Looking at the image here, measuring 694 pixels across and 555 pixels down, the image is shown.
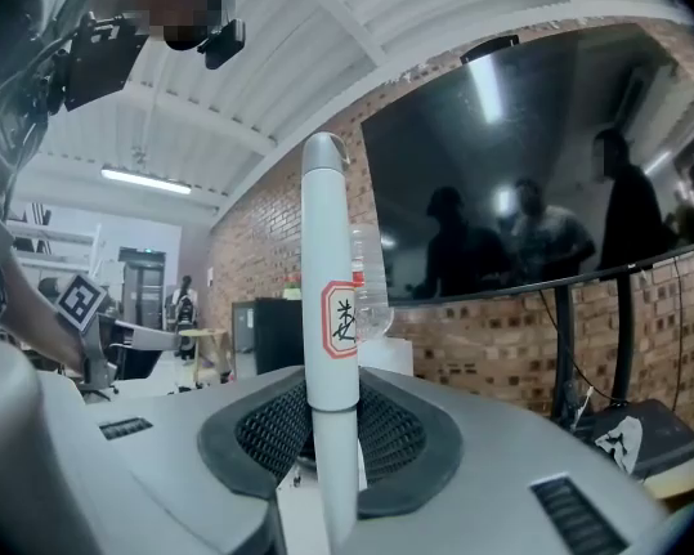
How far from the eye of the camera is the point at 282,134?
6.421 feet

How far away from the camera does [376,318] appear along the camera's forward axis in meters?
0.690

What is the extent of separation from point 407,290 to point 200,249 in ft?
14.560

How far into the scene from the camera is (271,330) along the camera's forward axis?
104.9 cm

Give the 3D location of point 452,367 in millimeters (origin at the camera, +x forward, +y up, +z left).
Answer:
(794, -410, -479)

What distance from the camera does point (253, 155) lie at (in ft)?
7.165

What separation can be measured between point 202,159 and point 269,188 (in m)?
1.353

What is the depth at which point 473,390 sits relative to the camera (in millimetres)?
727

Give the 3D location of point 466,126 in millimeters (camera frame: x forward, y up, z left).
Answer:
(424, 425, -352)

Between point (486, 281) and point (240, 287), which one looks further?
point (240, 287)

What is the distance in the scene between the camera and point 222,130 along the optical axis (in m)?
1.521

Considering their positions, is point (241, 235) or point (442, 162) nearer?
point (442, 162)

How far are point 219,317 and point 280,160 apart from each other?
2342mm

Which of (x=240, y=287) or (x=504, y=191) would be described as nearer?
(x=504, y=191)

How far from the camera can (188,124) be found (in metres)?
1.324

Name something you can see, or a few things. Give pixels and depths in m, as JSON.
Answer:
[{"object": "stick", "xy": [325, 258], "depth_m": 0.083}]

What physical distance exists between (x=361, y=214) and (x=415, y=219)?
2.149 feet

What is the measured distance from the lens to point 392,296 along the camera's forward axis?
0.577 meters
